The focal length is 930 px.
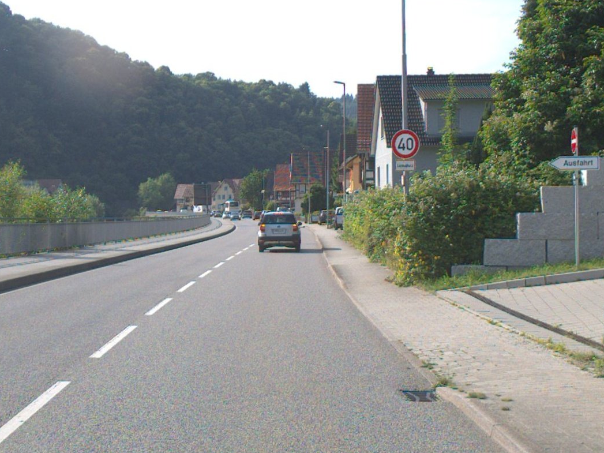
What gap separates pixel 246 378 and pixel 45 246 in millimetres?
25938

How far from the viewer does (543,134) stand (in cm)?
2068

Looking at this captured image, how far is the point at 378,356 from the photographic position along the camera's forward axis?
34.3 feet

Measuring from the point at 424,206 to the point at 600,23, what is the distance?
21.0 ft

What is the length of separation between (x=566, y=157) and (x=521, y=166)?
2736 mm

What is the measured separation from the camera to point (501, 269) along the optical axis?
60.5ft

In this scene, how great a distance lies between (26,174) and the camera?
104ft

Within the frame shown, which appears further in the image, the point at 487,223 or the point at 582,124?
the point at 582,124

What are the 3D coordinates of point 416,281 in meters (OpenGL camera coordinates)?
(2.34, -1.08, -19.26)

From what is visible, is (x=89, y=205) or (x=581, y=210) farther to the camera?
(x=89, y=205)

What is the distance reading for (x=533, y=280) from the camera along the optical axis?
17.0m

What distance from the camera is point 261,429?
6.83 m

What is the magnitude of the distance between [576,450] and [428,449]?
0.95m

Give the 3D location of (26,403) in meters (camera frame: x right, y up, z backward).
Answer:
(-2.25, -1.38, -7.52)

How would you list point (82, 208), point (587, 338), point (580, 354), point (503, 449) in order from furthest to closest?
1. point (82, 208)
2. point (587, 338)
3. point (580, 354)
4. point (503, 449)

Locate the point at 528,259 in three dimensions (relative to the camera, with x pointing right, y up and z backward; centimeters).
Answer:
(445, -63, -1852)

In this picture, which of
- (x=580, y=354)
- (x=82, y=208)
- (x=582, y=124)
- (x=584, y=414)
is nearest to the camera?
(x=584, y=414)

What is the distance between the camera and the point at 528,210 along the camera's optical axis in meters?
19.2

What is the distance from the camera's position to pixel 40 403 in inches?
296

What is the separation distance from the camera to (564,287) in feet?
52.5

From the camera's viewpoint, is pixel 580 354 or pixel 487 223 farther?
pixel 487 223

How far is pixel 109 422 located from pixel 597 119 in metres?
15.7

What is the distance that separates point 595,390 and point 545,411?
101cm
